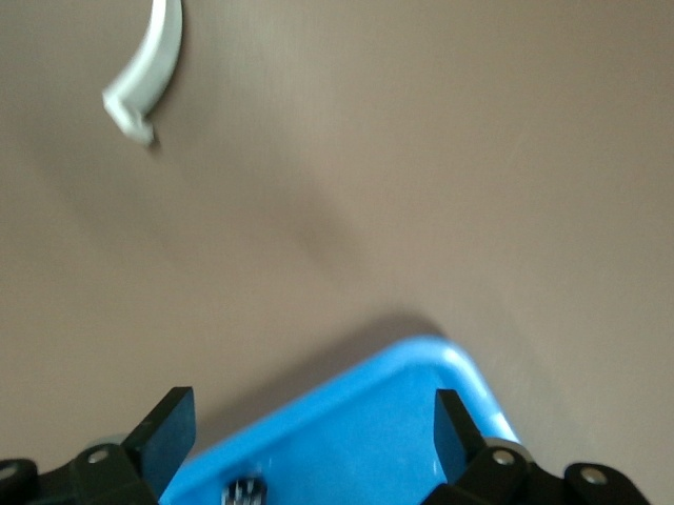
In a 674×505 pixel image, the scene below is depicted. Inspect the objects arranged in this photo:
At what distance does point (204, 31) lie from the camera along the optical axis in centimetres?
26.5

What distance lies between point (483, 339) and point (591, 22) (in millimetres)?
215

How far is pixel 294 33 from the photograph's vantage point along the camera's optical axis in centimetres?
26.3

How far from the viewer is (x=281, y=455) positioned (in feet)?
0.921

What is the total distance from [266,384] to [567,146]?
0.256m

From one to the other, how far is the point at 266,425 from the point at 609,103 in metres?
0.298

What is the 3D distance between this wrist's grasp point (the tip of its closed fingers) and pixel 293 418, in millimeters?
92

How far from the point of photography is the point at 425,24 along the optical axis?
10.25 inches

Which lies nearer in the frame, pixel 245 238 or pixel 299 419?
pixel 299 419

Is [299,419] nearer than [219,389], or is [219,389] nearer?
[299,419]

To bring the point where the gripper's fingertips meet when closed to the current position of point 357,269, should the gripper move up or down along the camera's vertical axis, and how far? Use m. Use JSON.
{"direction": "up", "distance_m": 0.054}

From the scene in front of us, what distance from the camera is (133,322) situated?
28.2 centimetres

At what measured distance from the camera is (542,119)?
26.3 centimetres

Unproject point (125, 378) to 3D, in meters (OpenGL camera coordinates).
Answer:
(-0.151, -0.085, -0.285)

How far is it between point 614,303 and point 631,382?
0.056 meters

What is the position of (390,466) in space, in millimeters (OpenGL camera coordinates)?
(34, -144, -278)

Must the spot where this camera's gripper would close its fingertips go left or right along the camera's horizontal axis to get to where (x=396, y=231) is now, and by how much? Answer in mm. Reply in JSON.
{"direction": "right", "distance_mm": 48}

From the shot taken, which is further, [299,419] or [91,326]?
[91,326]

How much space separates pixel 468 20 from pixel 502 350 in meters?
0.218

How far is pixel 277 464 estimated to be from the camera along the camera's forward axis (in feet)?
0.924

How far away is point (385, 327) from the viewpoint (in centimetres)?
27.6

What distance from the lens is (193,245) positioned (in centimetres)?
27.6

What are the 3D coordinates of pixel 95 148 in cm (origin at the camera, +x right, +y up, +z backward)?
(-16.5, 7.3, -27.3)

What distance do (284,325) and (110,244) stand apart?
0.433 ft

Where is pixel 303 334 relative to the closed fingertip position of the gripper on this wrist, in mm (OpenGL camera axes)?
(-15, 10, -114)
